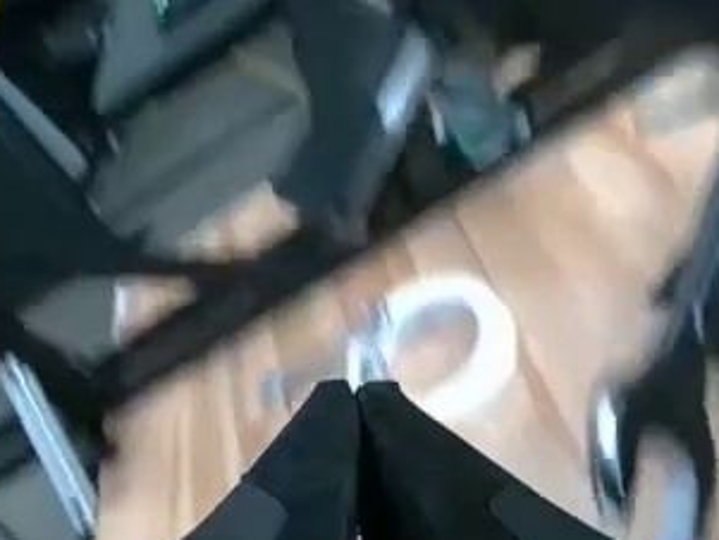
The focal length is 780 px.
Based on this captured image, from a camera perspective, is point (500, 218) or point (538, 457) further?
point (500, 218)

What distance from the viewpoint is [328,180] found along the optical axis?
18.6 centimetres

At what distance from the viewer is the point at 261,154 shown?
2566 millimetres

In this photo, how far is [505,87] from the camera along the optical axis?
647mm

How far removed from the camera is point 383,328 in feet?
1.786

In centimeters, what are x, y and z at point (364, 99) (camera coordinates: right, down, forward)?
(0.1, -4.2, 19.0)

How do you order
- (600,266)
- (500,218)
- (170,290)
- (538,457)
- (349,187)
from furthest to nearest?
(170,290)
(500,218)
(600,266)
(538,457)
(349,187)

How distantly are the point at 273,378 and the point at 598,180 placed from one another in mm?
275

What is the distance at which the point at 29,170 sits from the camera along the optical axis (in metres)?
2.613

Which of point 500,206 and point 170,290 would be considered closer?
point 500,206

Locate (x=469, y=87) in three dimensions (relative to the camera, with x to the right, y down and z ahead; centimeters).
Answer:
(8.7, -14.8, 63.7)

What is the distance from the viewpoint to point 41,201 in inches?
104.85

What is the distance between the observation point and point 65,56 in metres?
3.179

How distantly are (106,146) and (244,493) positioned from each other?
3542 mm

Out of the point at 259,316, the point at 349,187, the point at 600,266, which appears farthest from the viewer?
the point at 259,316

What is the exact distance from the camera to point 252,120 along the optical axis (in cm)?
279.3

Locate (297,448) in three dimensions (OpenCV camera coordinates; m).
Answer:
(-0.007, 0.019, 0.081)

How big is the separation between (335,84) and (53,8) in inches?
128.59

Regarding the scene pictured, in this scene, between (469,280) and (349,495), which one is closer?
(349,495)

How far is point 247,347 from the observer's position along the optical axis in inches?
25.13

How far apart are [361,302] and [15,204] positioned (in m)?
2.400

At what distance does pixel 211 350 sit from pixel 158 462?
10.7cm

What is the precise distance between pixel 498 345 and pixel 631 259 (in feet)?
0.315
